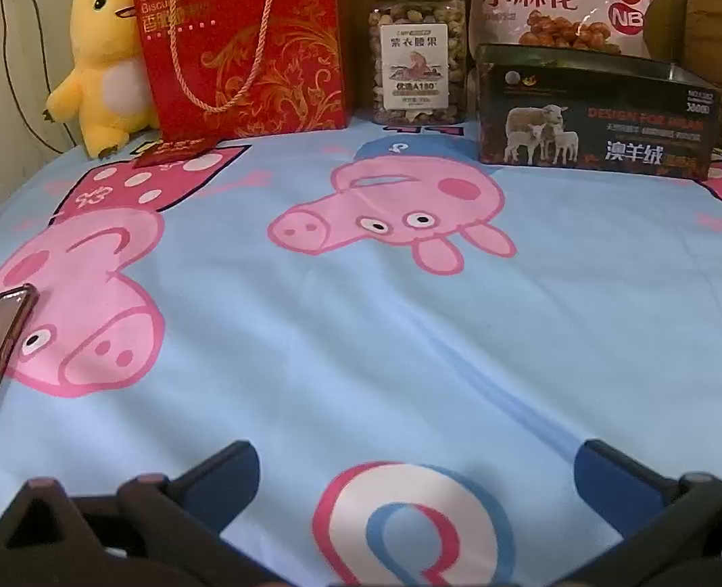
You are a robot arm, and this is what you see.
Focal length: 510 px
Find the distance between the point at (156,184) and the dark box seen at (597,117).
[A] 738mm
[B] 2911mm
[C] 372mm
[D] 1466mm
C
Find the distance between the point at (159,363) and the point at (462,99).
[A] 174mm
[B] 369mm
B
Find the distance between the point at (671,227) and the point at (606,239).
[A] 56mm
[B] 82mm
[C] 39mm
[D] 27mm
A
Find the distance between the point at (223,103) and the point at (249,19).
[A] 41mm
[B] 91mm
B
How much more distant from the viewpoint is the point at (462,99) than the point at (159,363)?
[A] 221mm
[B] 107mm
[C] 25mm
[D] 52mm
A
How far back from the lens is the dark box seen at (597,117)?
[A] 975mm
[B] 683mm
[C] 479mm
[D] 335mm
D
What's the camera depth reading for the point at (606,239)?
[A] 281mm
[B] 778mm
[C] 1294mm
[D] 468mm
A
